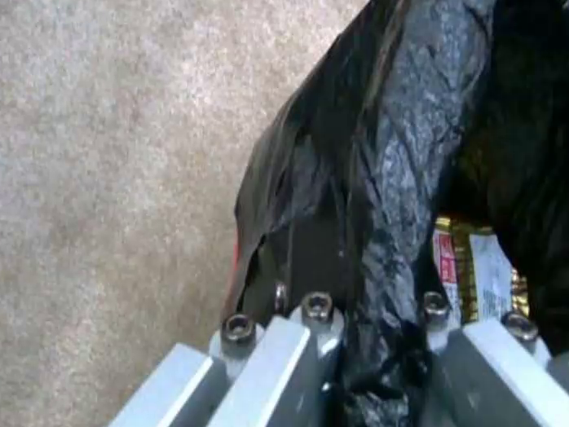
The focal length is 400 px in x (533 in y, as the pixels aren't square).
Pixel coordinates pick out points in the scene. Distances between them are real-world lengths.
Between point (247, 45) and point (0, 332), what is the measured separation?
0.352 meters

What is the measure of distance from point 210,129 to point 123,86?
3.67 inches

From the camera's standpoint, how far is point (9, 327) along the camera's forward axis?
0.313 metres

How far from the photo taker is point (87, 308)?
13.33 inches

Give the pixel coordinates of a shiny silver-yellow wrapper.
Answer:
(475, 268)

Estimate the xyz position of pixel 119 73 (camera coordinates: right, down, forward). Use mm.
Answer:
(-170, -109, 427)

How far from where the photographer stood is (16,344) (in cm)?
31.1

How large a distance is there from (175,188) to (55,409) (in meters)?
0.175

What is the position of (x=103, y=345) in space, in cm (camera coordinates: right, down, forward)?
(-14.5, 8.0, 33.4)

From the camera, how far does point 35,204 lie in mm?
350

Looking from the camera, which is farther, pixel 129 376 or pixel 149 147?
pixel 149 147

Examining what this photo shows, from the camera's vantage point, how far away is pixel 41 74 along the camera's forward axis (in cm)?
39.1

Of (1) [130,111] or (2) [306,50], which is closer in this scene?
(1) [130,111]

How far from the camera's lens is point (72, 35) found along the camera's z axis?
419 millimetres

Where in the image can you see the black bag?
(412, 121)

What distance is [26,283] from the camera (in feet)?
1.073

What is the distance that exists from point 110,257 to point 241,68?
23.9cm

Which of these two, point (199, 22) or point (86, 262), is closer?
point (86, 262)

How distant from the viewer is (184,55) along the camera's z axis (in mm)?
471
